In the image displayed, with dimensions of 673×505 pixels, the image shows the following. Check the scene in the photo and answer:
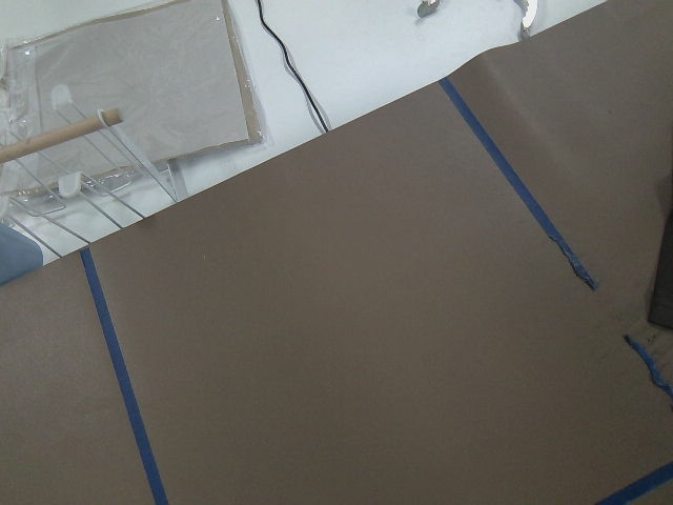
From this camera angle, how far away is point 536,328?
0.418 meters

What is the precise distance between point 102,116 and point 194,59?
0.900 ft

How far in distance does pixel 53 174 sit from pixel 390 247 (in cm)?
44.5

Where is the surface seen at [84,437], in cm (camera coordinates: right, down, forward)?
(-21.8, 15.7, 42.1)

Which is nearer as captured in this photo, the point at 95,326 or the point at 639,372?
the point at 639,372

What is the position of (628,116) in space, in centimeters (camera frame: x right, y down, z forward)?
(28.4, -13.6, 47.6)

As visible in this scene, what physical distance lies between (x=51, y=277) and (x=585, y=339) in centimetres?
49.4

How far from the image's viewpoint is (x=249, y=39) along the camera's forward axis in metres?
0.684

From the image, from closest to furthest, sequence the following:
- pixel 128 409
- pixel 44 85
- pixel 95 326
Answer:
pixel 128 409, pixel 95 326, pixel 44 85

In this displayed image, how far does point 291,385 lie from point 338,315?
7.3 cm

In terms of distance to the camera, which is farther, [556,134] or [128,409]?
[556,134]

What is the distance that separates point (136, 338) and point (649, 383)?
17.36 inches

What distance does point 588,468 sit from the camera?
378 mm

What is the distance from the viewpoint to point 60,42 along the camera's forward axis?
706 millimetres

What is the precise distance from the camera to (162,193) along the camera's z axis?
60.7cm

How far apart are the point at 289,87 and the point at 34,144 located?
32.1cm

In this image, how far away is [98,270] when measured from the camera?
0.473 meters

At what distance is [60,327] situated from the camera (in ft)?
1.501

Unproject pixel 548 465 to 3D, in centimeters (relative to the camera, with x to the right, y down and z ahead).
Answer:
(16.5, 16.4, 38.2)

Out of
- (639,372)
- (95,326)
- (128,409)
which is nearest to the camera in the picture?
(639,372)

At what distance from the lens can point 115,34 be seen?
70.1 cm

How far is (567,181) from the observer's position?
18.09 inches
